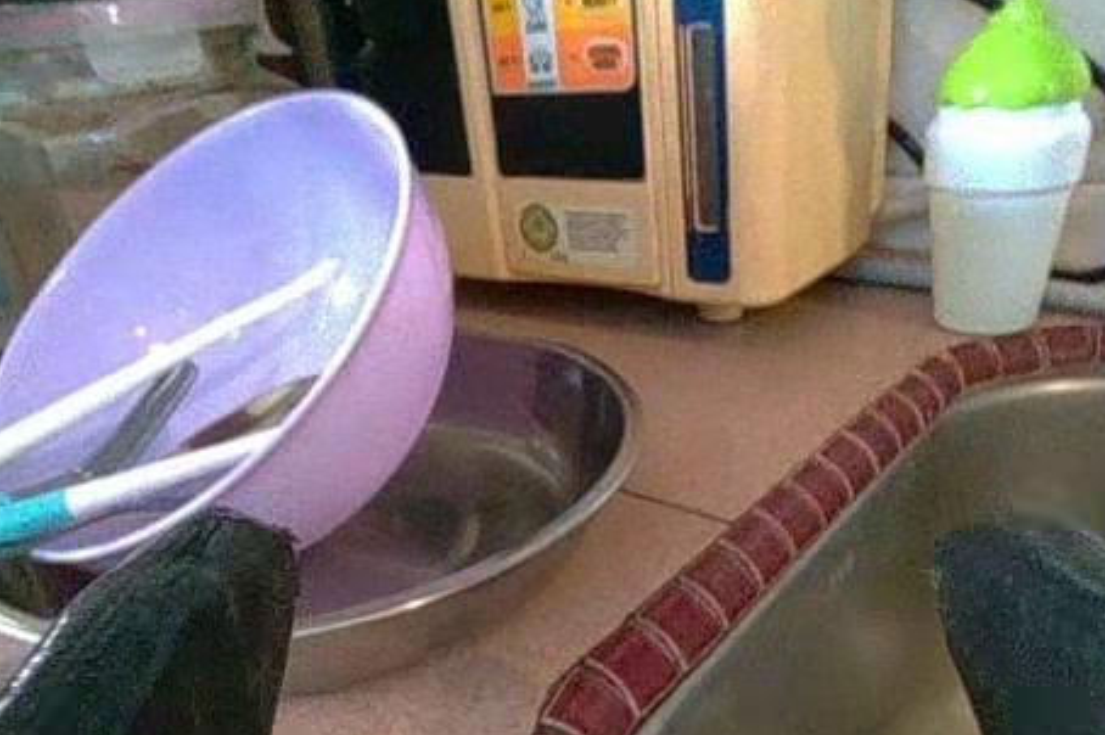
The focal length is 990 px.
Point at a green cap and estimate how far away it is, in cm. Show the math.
Pixel: (1016, 66)
Edge pixels: (978, 35), (1048, 105)
Apparent size = √((1048 − 978)² + (105 − 35)²) = 99 px
True size ≈ 3.4 cm
Distance = focal length × true size ÷ apparent size = 990 × 3.4 ÷ 99 = 34.0 cm
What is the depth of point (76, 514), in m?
0.231
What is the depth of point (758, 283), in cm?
35.4
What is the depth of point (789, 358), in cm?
36.4
